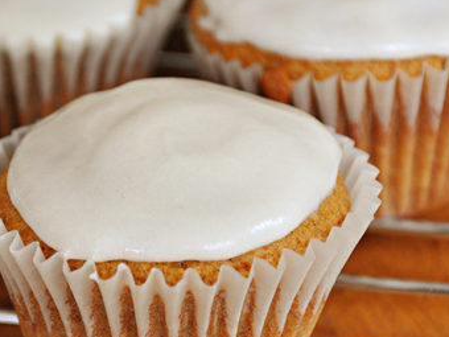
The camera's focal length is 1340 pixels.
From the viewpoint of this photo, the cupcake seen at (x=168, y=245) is 215 mm away.
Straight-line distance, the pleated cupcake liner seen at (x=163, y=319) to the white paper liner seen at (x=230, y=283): 14 mm.
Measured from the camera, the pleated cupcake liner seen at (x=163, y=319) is 221 mm away.
